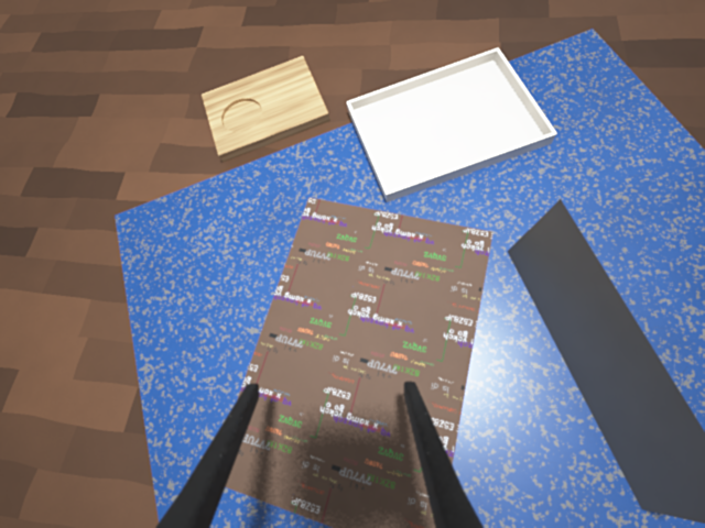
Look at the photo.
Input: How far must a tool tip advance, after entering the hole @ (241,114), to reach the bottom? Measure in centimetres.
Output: 0.3 centimetres
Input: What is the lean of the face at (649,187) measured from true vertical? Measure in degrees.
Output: 90 deg
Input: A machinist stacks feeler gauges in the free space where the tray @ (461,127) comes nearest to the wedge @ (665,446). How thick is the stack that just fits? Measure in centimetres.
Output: 6.2 centimetres
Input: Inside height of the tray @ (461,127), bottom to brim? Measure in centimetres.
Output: 0.9 centimetres
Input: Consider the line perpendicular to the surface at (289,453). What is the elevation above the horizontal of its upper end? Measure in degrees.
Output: 90 deg
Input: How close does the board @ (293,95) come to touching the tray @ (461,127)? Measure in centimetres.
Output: 1.6 centimetres
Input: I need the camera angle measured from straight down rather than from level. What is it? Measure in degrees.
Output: 22 deg
